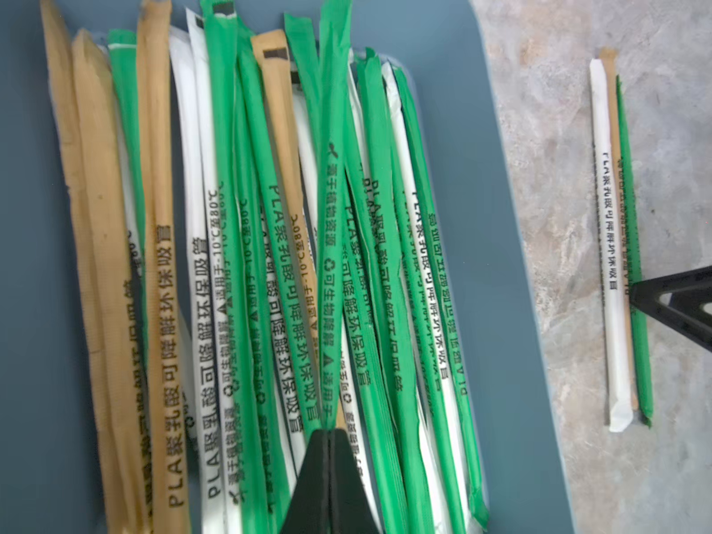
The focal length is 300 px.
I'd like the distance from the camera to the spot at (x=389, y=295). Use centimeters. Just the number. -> 13.8
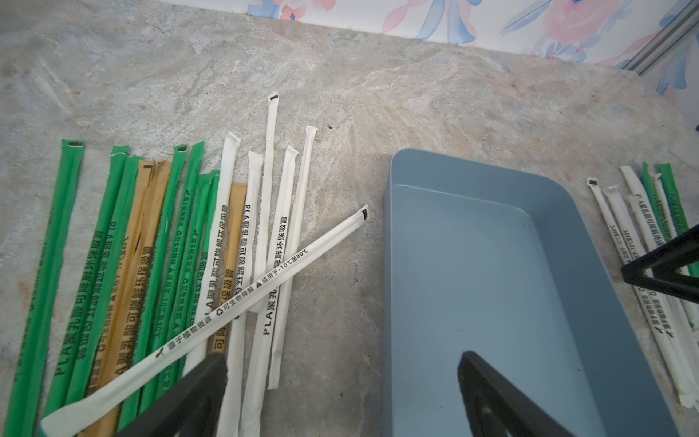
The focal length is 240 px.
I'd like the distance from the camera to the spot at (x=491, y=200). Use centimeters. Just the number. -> 25.8
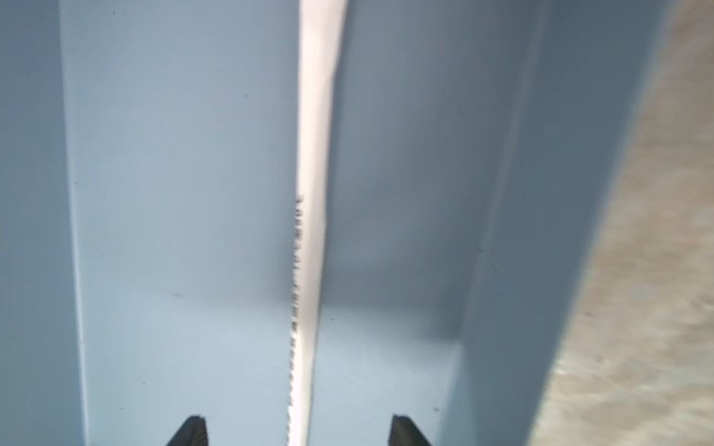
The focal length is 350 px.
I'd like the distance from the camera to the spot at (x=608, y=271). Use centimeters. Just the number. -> 11.0
